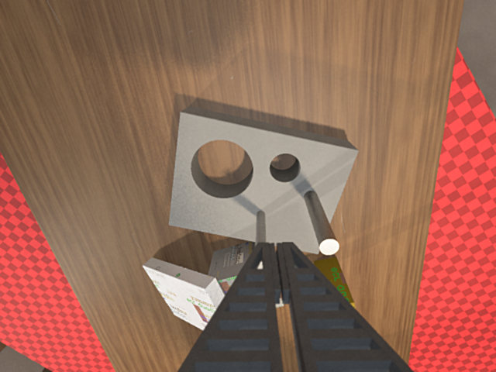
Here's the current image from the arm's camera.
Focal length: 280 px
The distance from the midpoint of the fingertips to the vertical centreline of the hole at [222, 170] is 0.041 m.
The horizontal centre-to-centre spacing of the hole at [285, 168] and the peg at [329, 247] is 0.034 m.
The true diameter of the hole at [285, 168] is 0.025 m.
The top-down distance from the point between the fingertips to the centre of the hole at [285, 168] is 0.020 m.
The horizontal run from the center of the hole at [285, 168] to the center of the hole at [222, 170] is 0.052 m.
